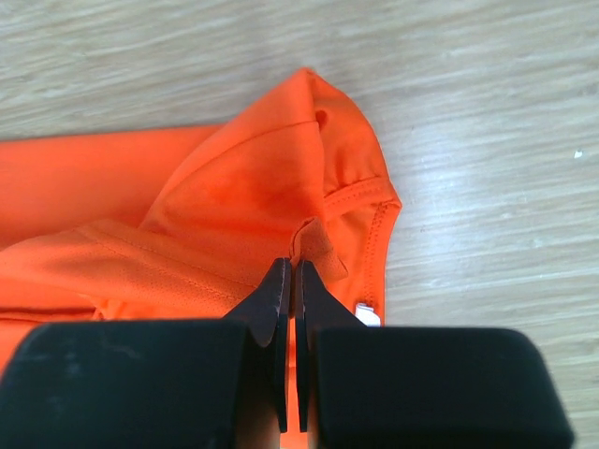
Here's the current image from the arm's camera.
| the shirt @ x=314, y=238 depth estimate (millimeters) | 152 |
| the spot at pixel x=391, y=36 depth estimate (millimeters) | 204 |
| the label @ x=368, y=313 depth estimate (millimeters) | 228 |
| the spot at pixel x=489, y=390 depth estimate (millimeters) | 31 |
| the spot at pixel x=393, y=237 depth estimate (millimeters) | 231 |
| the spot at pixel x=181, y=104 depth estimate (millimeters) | 223 |
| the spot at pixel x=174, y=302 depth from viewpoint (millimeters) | 168 |
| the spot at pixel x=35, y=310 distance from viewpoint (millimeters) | 257 |
